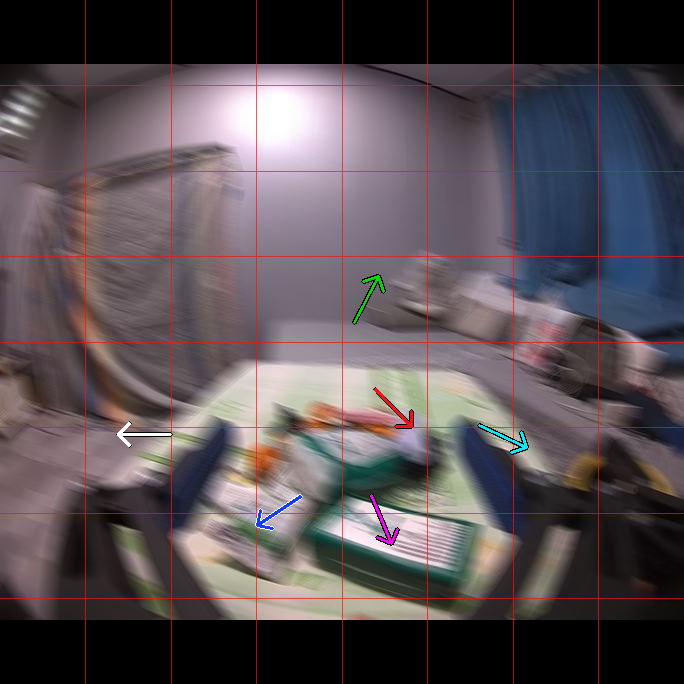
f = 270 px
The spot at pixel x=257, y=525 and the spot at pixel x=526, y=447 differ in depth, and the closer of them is the spot at pixel x=257, y=525.
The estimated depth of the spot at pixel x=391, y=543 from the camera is 19.7 cm.
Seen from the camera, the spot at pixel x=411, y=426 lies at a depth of 40.1 cm.
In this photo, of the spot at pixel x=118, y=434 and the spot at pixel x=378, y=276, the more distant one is the spot at pixel x=378, y=276.
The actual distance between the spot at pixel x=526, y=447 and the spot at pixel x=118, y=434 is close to 191.2 cm.
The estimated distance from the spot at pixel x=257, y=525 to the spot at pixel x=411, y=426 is 26.9 cm.
